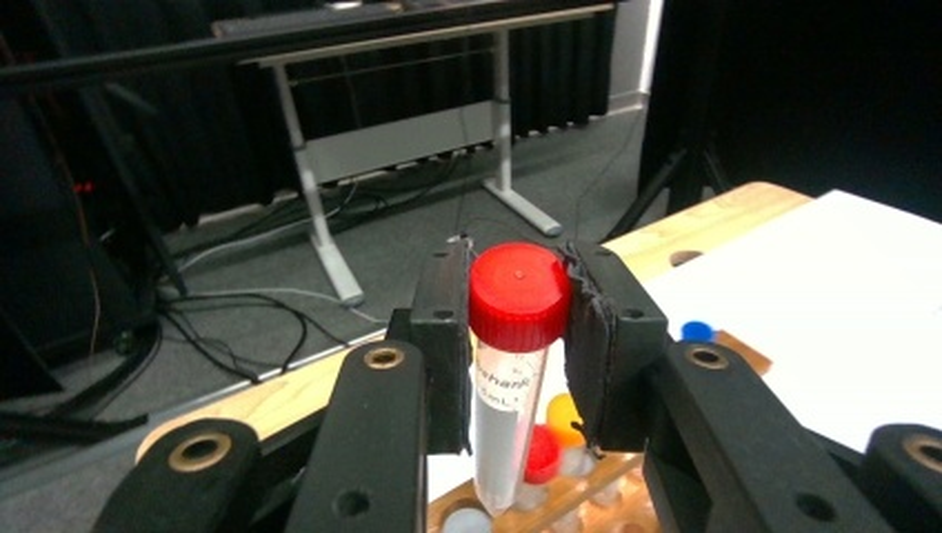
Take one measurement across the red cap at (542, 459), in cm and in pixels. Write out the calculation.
Real span ~ 2.0 cm
Edges: (539, 482), (548, 430)
Span in pixels = sqrt((548 - 539)**2 + (482 - 430)**2) = 53 px
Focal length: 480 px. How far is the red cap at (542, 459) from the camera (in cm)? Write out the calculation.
Distance from the camera = focal length * real span / span in pixels = 480 * 2.0 / 53 = 18.1 cm
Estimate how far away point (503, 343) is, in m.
0.091
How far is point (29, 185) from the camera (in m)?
1.026
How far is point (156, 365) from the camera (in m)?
1.320
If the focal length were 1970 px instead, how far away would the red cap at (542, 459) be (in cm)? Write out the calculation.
Distance from the camera = focal length * real span / span in pixels = 1970 * 2.0 / 53 = 74.3 cm
